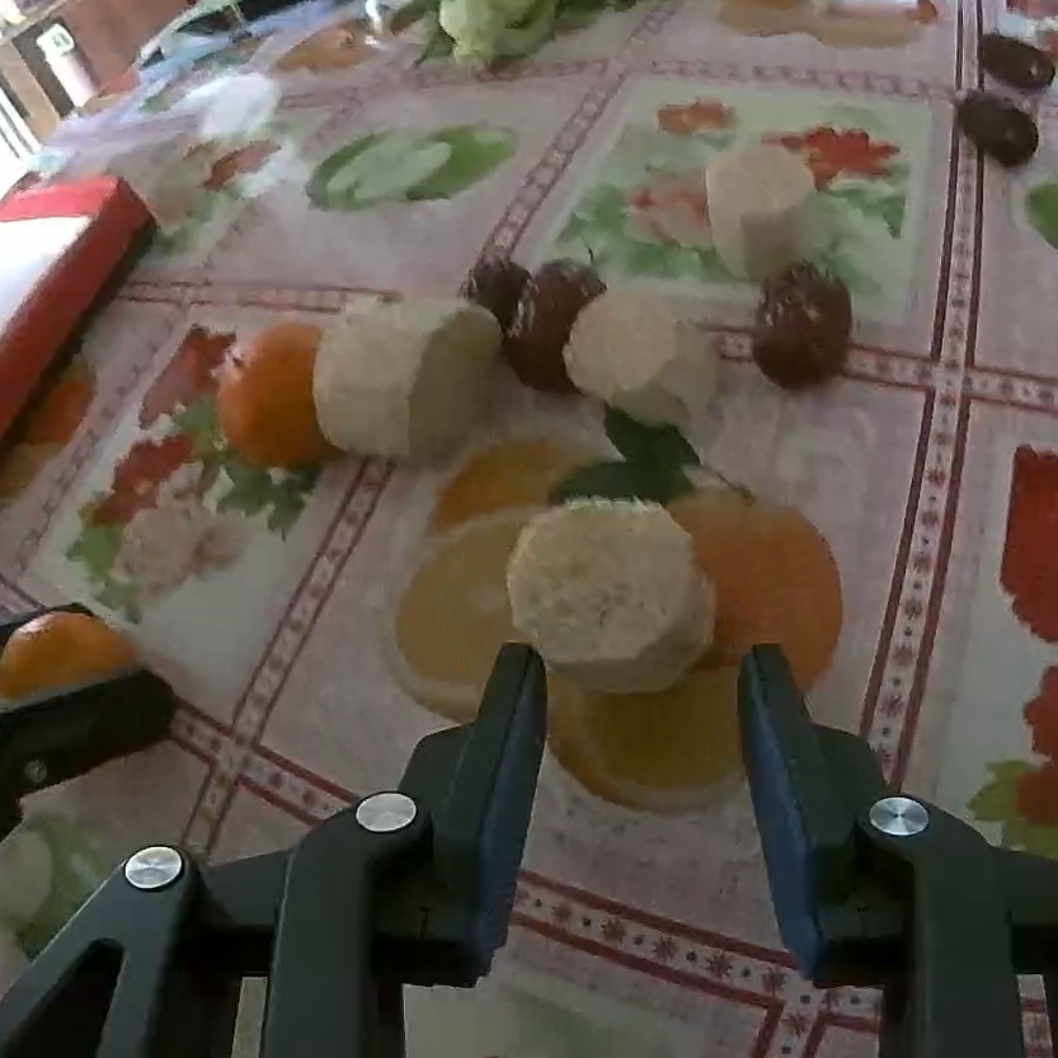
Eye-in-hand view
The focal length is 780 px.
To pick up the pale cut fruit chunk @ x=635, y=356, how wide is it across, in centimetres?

It measures about 2.3 centimetres.

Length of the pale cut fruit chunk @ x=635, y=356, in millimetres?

It's 32 millimetres long.

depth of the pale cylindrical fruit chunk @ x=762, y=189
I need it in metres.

It's 0.163 metres away.

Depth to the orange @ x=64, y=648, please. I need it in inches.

About 5.2 inches.

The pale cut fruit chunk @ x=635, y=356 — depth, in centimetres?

That's 14.9 centimetres.

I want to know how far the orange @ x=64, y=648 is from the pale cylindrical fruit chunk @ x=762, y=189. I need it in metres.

That's roughly 0.183 metres.

